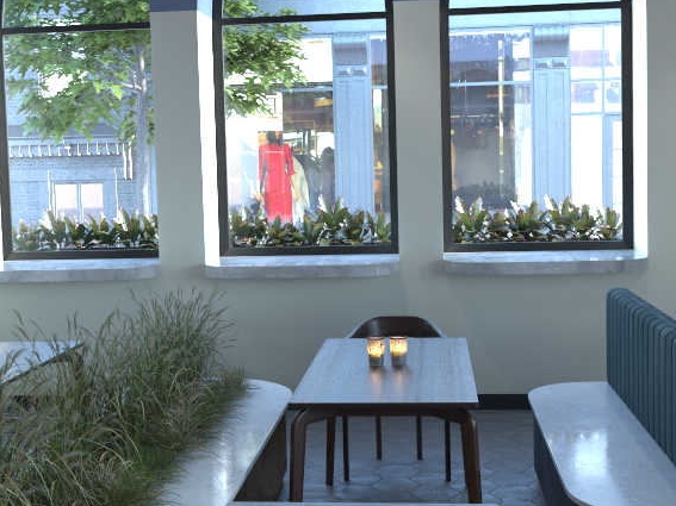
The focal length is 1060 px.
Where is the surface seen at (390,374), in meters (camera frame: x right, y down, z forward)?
(0.22, 0.51, 4.41)

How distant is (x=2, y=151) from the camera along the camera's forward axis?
764 centimetres

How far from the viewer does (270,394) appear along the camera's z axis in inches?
212

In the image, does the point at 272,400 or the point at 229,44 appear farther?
the point at 229,44

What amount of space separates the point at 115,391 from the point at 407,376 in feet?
3.88

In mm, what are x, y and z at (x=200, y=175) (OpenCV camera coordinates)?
(-916, -518, 7039)

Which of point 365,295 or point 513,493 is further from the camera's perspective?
point 365,295

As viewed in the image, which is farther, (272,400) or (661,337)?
(272,400)

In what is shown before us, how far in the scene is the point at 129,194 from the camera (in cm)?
760

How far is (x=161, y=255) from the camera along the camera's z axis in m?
7.11

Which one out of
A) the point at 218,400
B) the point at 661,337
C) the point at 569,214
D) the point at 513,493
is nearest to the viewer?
the point at 661,337

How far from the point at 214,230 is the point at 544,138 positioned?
93.5 inches

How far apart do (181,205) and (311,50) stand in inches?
56.7

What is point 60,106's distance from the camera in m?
7.59

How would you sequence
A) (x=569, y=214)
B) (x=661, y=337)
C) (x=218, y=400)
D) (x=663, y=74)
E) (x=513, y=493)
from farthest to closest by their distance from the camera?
(x=569, y=214), (x=663, y=74), (x=513, y=493), (x=218, y=400), (x=661, y=337)

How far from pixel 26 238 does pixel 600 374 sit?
4157mm

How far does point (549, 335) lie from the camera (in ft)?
22.7

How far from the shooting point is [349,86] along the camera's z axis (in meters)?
7.40

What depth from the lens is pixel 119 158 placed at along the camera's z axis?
7.59 meters

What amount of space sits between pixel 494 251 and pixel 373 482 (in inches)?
96.5

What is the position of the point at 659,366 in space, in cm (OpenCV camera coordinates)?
(129, 45, 427)

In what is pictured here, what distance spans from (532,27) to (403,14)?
1.00m

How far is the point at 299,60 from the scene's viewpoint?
7.41 m
